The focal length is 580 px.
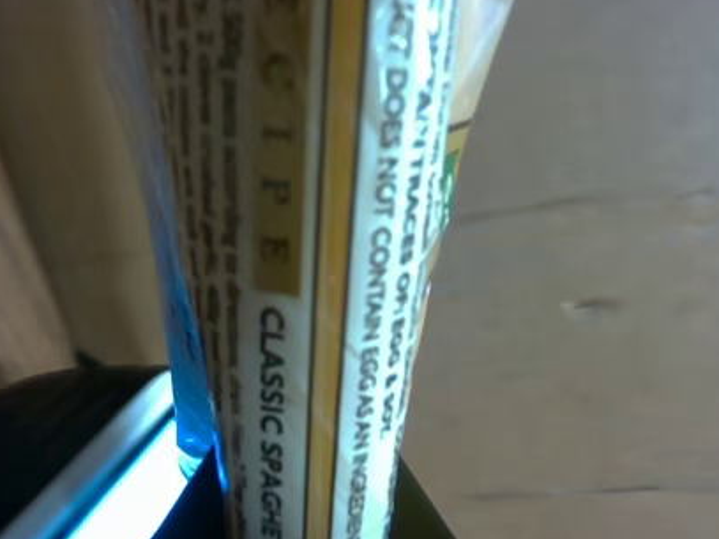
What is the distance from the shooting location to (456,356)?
0.839 feet

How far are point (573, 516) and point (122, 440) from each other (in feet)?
0.746

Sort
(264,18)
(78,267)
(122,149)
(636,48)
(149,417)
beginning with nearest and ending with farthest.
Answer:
(264,18) < (149,417) < (636,48) < (122,149) < (78,267)

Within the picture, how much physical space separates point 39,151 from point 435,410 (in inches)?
8.15

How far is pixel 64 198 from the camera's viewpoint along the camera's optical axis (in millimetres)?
236

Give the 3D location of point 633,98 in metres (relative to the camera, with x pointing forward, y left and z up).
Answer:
(0.209, -0.097, 0.061)

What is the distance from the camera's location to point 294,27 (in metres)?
0.048

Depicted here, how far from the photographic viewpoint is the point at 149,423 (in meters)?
0.157

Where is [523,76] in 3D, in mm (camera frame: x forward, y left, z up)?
(209, -59, 70)

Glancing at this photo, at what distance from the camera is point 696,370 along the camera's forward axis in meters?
0.250

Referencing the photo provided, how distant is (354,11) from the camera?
0.048 meters

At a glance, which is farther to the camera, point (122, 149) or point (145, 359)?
point (145, 359)

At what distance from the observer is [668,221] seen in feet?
0.742

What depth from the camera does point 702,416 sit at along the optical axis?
0.848 ft

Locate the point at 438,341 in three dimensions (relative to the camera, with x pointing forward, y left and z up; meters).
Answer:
(0.254, -0.034, -0.031)

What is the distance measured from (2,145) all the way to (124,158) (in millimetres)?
47

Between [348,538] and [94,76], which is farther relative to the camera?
[94,76]

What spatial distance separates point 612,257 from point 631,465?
105 mm

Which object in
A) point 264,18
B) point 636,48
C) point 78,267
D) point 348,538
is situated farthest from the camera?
point 78,267

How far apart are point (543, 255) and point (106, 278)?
7.43 inches

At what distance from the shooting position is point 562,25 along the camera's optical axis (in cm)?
20.2
